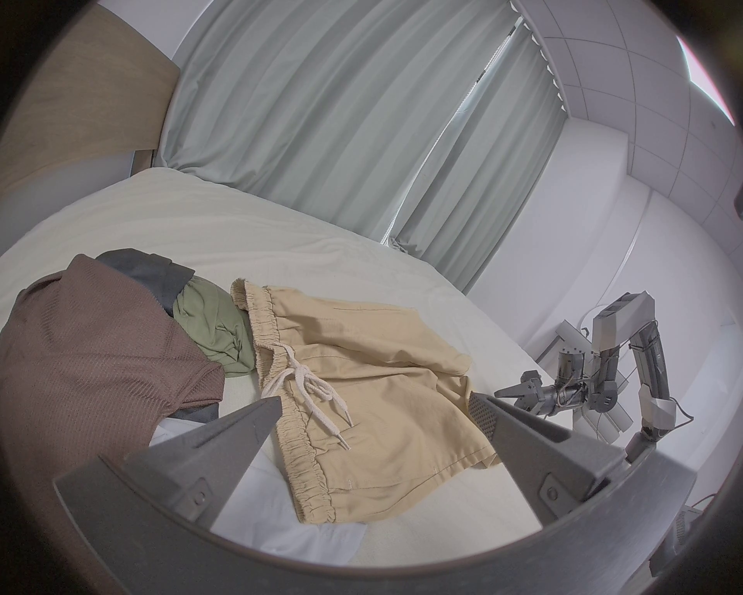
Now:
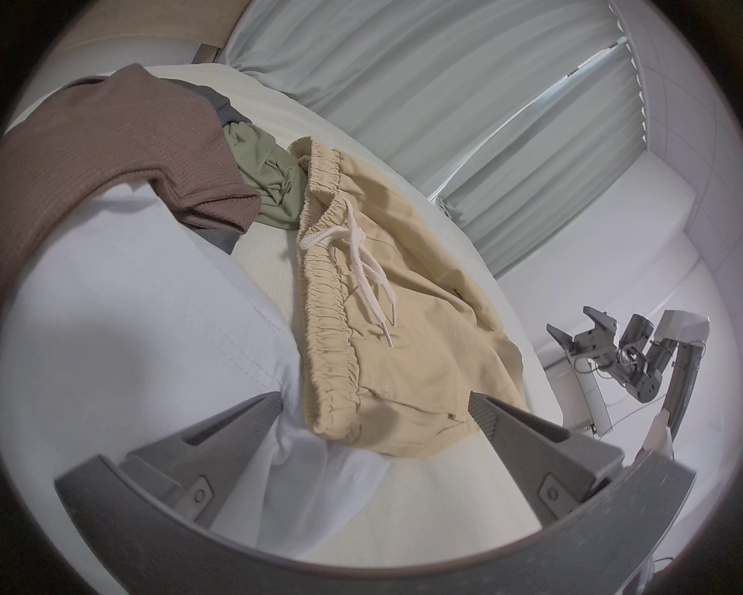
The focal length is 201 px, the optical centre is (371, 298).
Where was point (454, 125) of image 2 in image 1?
[385, 170]
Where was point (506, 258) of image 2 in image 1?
[471, 268]
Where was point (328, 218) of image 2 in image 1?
[276, 366]
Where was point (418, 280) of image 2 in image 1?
[367, 373]
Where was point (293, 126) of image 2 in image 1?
[235, 234]
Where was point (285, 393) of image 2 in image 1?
[283, 504]
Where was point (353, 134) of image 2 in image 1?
[296, 205]
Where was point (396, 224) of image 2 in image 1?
[334, 340]
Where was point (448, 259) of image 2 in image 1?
[388, 348]
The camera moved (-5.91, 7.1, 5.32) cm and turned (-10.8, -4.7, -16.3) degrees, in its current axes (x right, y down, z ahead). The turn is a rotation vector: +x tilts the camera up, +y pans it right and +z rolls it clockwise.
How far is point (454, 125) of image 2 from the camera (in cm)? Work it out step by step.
In image 1: (385, 170)
Lens distortion: too large to triangulate
Estimated depth: about 85.5 cm
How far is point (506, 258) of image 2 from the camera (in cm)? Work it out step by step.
In image 1: (471, 268)
Lens distortion: too large to triangulate
Estimated depth: about 177.1 cm
